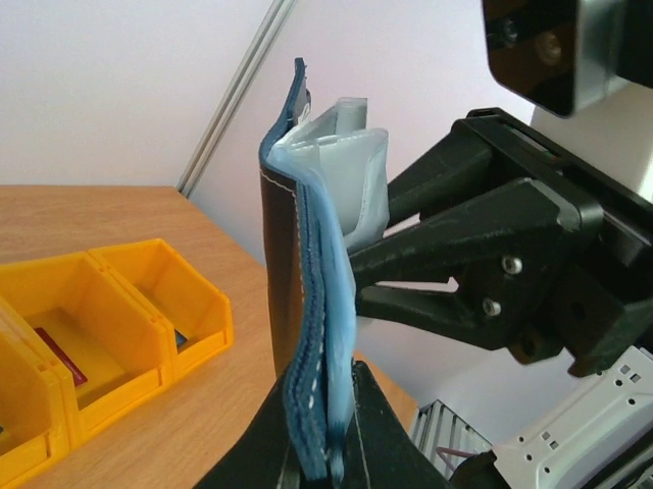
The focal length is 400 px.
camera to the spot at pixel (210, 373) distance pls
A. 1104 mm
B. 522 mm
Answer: B. 522 mm
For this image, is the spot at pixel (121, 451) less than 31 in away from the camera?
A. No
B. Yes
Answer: B. Yes
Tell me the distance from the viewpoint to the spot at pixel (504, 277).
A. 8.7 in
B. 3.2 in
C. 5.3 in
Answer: C. 5.3 in
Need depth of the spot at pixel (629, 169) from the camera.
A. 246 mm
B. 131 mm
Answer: B. 131 mm
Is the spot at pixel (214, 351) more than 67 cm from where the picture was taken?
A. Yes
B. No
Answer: B. No
